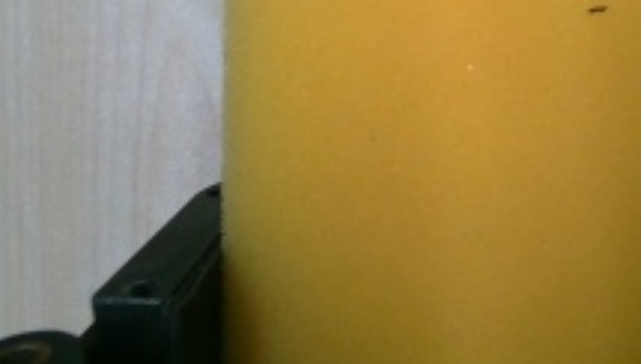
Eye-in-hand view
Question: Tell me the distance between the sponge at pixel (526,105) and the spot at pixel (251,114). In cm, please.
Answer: 2.8

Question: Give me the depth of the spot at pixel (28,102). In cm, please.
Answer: 16.7

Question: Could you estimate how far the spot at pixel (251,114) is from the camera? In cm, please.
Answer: 6.9

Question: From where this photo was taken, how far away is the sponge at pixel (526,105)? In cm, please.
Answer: 5.6

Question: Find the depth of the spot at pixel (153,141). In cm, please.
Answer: 16.1

